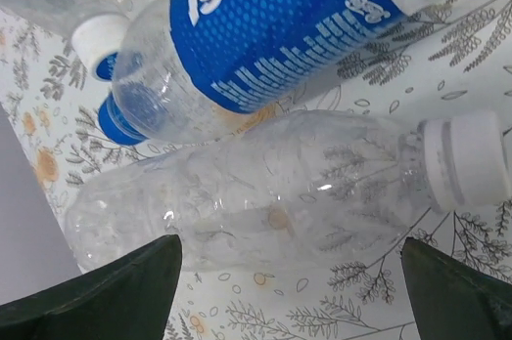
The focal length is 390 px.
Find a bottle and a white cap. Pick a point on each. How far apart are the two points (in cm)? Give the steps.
Bottle: pixel (319, 187), depth ≈ 19.1 cm
White cap: pixel (98, 37), depth ≈ 18.4 cm
Difference in the image plane ≈ 13.0 cm
Depth difference = 19.1 − 18.4 = 0.7 cm
Straight-line distance = √(difference in the image plane² + depth difference²) = √(13.0² + 0.7²) = 13.0 cm
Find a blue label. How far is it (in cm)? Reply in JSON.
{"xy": [256, 25], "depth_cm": 11.8}
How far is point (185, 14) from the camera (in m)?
0.131
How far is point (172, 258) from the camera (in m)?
0.140
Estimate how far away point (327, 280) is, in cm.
20.3
